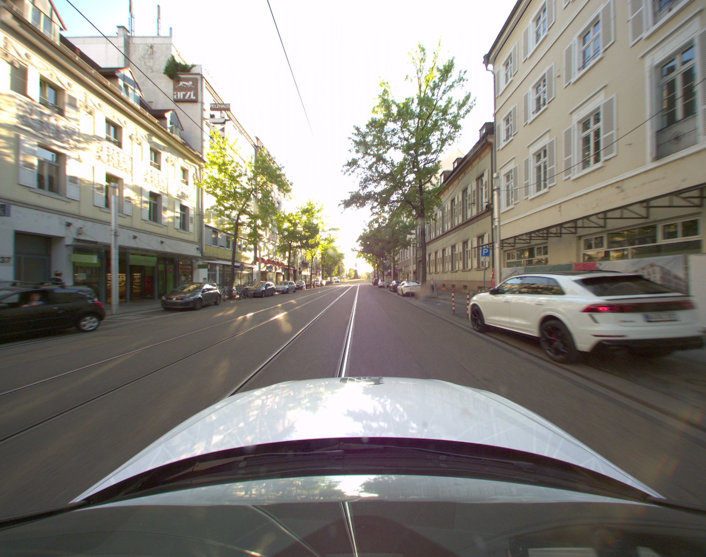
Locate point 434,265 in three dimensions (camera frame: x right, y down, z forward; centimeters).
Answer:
(927, -140, 3220)

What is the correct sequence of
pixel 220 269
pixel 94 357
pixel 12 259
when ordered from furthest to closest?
pixel 220 269
pixel 12 259
pixel 94 357

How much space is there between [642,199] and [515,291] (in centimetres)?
449

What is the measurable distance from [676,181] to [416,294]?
16.5 meters

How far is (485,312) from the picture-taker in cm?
745

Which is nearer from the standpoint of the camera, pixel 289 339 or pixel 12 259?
pixel 289 339

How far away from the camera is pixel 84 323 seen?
327 inches

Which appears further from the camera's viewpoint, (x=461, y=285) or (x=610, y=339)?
(x=461, y=285)

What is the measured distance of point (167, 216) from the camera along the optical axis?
1914 cm

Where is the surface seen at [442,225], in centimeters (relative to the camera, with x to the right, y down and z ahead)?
(926, -554, 2901)

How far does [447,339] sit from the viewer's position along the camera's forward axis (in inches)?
265

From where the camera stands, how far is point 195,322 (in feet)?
30.8

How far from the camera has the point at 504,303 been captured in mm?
6531

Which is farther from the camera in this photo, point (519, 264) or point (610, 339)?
point (519, 264)

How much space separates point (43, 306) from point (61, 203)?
8084mm

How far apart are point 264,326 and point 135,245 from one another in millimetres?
13721

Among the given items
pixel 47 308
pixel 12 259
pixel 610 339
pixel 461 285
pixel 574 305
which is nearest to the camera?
pixel 610 339

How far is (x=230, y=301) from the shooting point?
19.4 m

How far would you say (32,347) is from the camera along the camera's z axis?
6375 mm

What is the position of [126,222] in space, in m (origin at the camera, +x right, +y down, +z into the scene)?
(-13.83, -3.21, 15.78)

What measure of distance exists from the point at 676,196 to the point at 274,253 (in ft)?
140

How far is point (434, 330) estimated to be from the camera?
7.89 m

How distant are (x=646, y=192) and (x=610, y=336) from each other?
7498 mm
